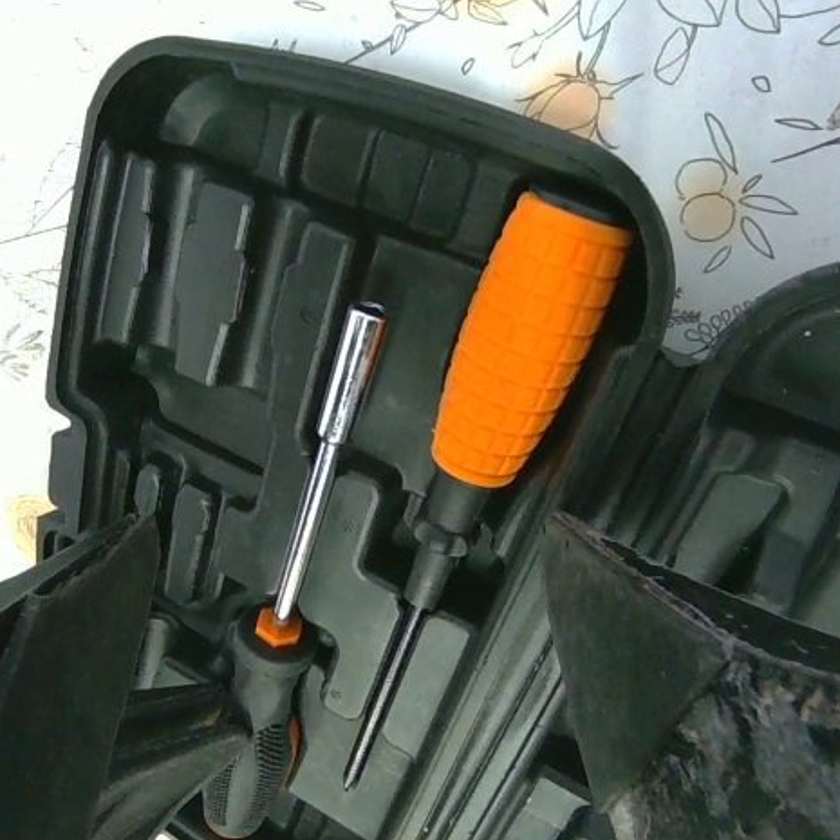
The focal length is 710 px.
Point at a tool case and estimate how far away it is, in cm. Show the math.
Location: (264, 188)
Endpoints: (52, 440), (833, 490)
Apparent size = sqrt((833 - 52)^2 + (490 - 440)^2) = 783 px
Real size: about 19.4 cm
Distance from the camera = focal length * real size / apparent size = 710 * 19.4 / 783 = 17.6 cm
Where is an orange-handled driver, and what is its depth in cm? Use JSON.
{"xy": [546, 288], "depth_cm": 13.4}
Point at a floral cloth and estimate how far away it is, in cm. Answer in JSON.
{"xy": [766, 114], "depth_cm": 14.0}
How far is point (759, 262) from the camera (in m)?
0.15
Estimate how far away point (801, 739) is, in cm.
6.1
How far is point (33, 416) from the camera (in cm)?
26.1
